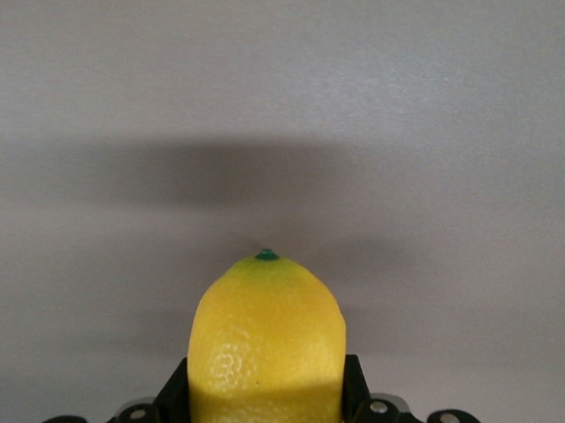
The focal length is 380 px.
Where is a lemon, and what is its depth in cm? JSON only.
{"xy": [266, 350], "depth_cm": 11.8}
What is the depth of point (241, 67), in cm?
15.8
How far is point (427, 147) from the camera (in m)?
0.166
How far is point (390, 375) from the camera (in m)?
0.196
